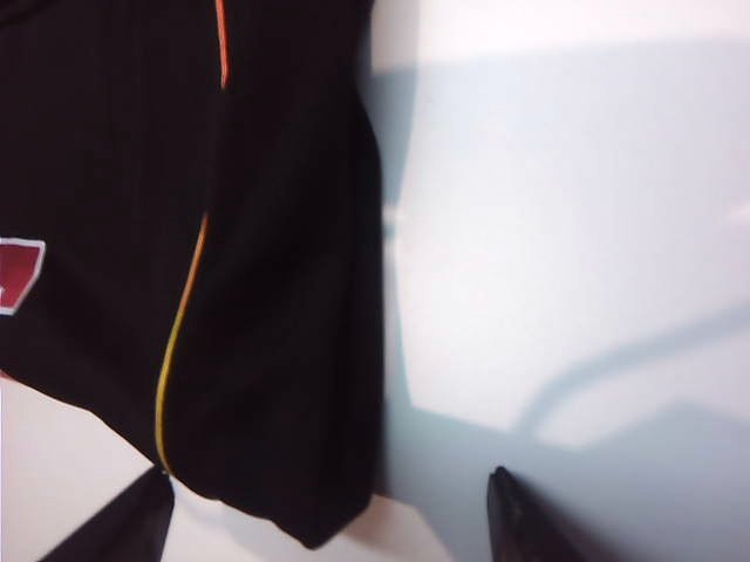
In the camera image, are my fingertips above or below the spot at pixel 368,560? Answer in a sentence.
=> The fingertips appear above the spot at pixel 368,560 in the camera image.
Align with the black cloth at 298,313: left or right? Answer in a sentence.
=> I'm going with left.
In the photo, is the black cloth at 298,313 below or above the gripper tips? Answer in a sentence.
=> The black cloth at 298,313 appears above the gripper tips in the photo.
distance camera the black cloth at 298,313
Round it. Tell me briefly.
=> Looks like 5 in.
